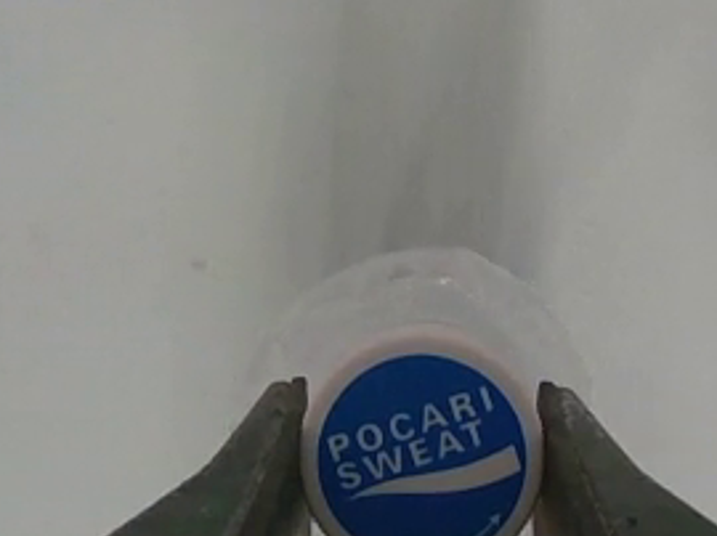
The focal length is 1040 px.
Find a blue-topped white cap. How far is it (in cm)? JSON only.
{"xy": [399, 396], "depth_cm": 12.5}
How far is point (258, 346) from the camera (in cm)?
38.1
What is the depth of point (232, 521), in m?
0.09
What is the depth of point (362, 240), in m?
0.38
